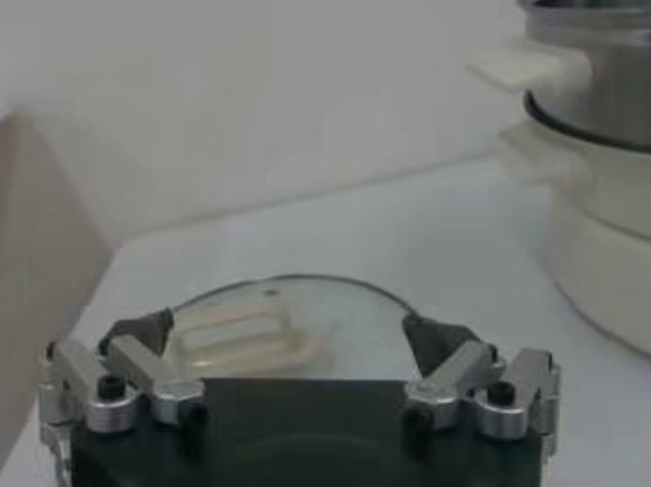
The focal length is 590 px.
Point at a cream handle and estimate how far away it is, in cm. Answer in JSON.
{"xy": [526, 65], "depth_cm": 33.4}
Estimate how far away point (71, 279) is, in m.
0.793
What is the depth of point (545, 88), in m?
0.329
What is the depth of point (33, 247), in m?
0.778
